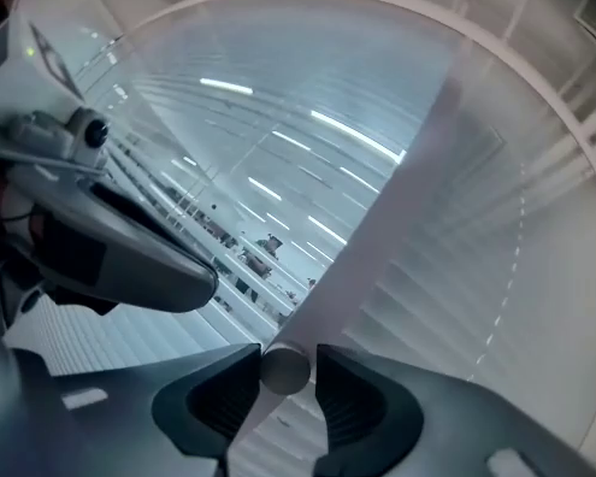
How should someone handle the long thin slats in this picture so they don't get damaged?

Touch them lightly and avoid bending or pulling on them.

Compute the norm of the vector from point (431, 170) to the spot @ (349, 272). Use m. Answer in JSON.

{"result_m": 0.119}

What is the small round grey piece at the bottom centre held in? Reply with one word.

Gripper

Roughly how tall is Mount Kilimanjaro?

About 5,895 metres

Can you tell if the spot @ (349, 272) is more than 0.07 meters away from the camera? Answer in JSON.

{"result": true}

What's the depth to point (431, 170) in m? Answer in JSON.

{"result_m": 0.138}

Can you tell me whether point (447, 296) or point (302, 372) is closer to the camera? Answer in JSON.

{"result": "point (302, 372)"}

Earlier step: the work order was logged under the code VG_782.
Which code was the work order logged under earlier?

VG_782

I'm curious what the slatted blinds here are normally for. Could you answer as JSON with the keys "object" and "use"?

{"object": "slatted blinds", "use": "controlling light and privacy"}

